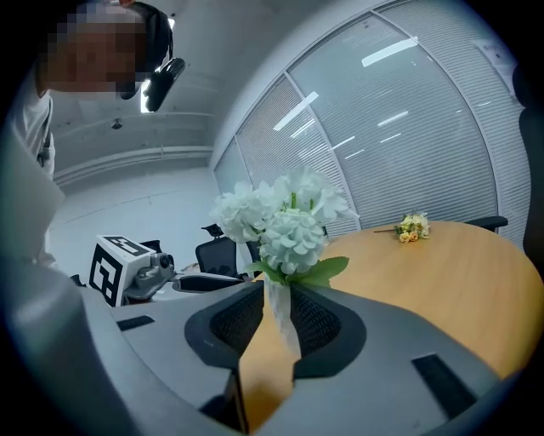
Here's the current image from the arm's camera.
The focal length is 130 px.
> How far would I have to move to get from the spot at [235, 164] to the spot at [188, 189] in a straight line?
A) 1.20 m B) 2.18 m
A
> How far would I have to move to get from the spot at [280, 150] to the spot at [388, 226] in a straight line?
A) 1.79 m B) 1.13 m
B
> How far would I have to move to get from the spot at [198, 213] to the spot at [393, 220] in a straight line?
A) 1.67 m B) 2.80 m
B
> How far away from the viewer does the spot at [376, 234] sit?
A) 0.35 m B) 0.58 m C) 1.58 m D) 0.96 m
B
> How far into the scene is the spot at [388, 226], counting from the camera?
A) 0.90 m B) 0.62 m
B
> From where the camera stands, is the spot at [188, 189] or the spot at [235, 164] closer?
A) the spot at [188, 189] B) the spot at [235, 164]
B
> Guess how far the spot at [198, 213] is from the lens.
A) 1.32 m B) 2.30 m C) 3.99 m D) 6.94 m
B
